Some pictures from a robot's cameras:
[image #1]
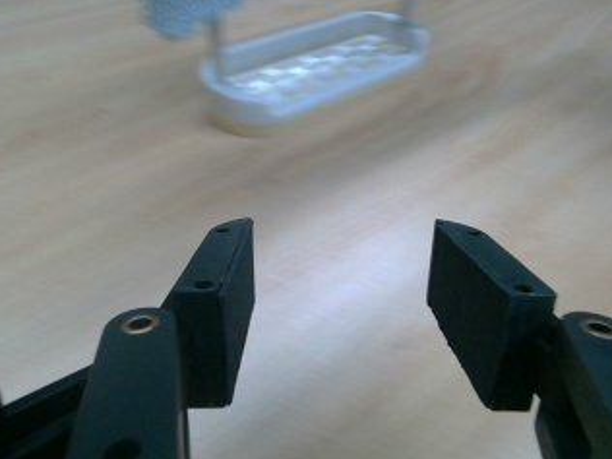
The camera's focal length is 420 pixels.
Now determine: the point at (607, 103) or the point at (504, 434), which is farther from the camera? The point at (607, 103)
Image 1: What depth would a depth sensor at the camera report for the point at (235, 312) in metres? Around 0.080 m
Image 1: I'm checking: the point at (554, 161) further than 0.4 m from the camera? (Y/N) N
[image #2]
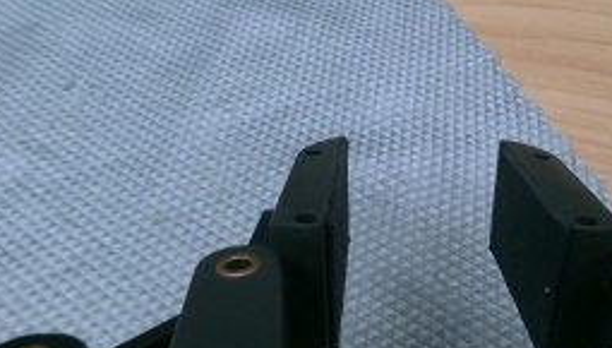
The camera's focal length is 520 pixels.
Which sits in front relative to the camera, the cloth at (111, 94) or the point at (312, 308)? The point at (312, 308)
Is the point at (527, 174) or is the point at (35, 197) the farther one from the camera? The point at (35, 197)
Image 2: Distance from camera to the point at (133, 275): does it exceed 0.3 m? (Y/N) N
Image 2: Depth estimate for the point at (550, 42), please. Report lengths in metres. Around 0.165 m
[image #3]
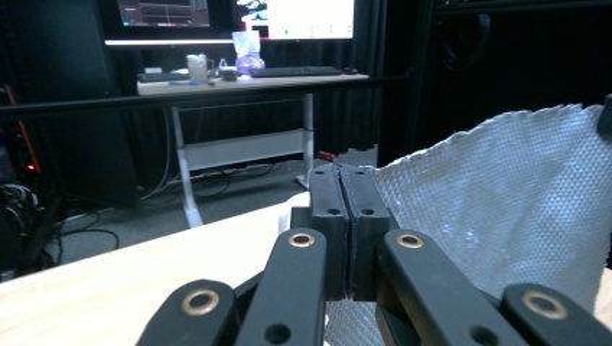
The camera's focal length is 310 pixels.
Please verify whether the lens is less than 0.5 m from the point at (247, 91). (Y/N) N
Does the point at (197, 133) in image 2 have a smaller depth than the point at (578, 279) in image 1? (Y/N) Y
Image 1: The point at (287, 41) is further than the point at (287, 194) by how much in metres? Around 0.067 m
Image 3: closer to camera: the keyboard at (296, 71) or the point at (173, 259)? The point at (173, 259)
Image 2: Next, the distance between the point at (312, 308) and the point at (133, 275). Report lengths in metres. Around 0.077 m
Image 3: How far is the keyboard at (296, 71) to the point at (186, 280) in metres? Around 1.279 m
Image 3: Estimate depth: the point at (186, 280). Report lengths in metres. Around 0.424 m
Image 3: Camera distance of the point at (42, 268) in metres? Around 1.316 m
